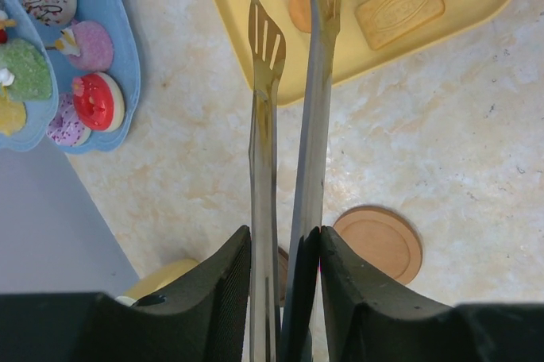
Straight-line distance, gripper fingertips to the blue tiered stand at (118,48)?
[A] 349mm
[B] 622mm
A
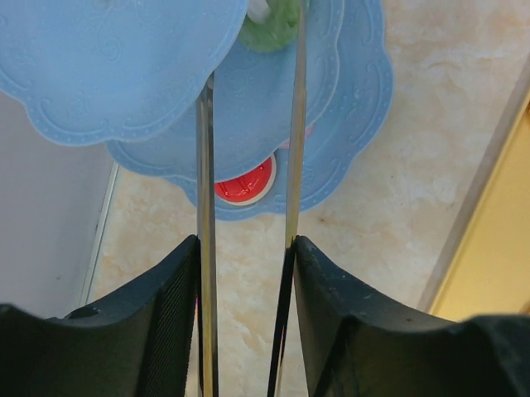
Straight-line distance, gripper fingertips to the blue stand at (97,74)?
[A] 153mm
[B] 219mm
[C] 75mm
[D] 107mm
D
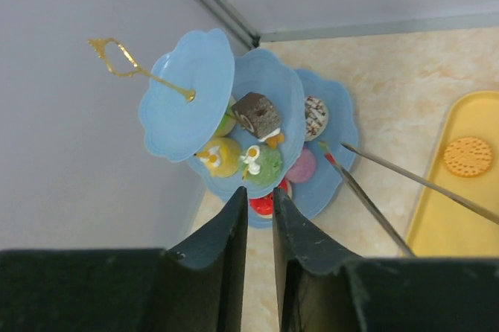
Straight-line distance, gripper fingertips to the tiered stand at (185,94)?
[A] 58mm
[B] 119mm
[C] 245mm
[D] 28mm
C
